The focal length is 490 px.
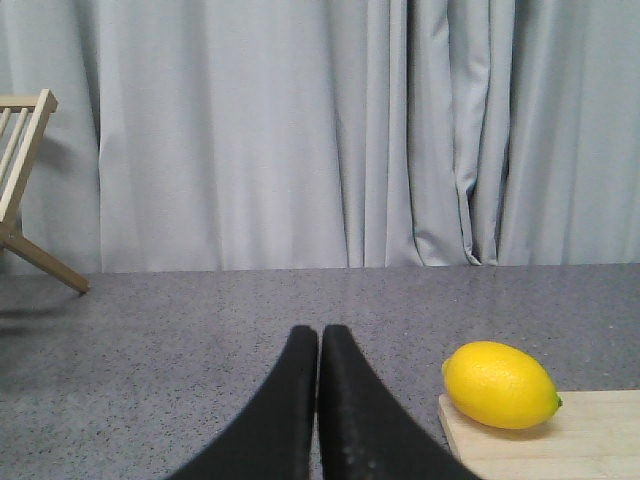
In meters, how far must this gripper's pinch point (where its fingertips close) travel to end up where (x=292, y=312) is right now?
0.525

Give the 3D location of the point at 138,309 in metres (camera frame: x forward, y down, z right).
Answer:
(0.644, 0.116, -0.236)

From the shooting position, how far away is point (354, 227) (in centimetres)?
75.6

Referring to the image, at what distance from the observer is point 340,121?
71.6 centimetres

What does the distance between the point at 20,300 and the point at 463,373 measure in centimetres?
58.6

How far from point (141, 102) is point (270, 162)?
191 mm

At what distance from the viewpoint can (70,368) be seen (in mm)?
522

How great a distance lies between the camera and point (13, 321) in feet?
2.029

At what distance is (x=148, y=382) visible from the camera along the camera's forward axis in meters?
0.498

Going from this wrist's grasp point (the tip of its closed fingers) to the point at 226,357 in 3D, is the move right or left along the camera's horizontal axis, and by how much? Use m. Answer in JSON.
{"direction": "left", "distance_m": 0.102}

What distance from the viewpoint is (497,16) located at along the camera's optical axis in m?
0.645

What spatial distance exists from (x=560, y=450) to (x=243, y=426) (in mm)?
396

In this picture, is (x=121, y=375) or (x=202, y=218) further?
(x=202, y=218)

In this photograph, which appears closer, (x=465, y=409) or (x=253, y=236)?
(x=465, y=409)

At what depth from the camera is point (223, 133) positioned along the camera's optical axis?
0.706 m

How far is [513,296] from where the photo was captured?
0.668 metres

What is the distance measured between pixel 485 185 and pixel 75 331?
1.882 feet

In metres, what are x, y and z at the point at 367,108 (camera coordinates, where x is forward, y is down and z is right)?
(0.679, -0.153, 0.065)

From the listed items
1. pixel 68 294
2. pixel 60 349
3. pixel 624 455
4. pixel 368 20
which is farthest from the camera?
pixel 68 294

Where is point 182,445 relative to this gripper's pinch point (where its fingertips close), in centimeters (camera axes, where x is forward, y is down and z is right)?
(30.0, 15.6, -11.5)

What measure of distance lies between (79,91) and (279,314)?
406mm

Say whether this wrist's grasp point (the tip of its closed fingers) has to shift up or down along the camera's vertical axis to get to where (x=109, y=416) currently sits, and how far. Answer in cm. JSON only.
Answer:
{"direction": "down", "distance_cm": 14.5}

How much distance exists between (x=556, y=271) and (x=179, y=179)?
1.878 ft

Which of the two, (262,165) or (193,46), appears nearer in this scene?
(193,46)

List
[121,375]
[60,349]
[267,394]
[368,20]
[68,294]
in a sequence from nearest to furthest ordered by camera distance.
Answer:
1. [267,394]
2. [121,375]
3. [60,349]
4. [368,20]
5. [68,294]

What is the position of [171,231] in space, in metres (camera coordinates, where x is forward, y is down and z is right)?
(0.735, 0.017, -0.222)

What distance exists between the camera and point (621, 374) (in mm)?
503
